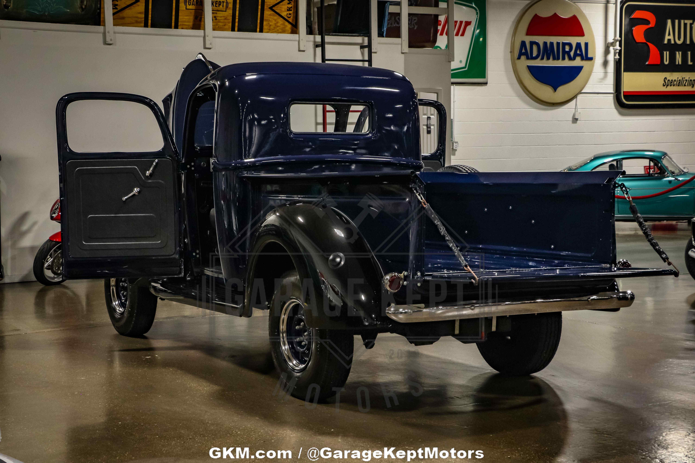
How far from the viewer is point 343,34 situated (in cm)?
980

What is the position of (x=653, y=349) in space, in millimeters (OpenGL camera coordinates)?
(2114, -814, -5094)

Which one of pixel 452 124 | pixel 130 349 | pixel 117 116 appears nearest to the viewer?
pixel 130 349

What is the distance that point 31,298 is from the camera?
7.50 m

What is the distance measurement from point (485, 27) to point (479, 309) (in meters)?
13.8

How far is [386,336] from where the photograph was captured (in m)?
5.60

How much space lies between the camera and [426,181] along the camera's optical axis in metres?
4.15

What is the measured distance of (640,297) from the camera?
728cm

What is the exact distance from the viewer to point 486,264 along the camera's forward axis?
396cm

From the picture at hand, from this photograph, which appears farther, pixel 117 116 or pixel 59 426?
pixel 117 116

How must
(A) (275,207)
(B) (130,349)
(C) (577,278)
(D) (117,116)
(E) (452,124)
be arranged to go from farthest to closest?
(E) (452,124), (D) (117,116), (B) (130,349), (A) (275,207), (C) (577,278)

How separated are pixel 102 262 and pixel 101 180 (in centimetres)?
50

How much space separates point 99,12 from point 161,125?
15.8ft

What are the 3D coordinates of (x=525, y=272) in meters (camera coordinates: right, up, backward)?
(0.84, -0.19, -3.48)

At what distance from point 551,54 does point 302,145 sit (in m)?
13.5

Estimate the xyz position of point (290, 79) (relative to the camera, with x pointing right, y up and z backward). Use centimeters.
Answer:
(-34, 91, -439)

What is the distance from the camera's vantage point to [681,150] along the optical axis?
17562 millimetres

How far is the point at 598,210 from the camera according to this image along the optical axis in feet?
12.0

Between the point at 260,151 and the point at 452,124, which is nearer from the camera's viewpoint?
the point at 260,151

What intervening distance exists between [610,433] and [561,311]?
672 mm

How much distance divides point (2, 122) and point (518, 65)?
37.3 feet

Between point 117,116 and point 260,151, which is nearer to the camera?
point 260,151

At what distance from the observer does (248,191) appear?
14.1ft
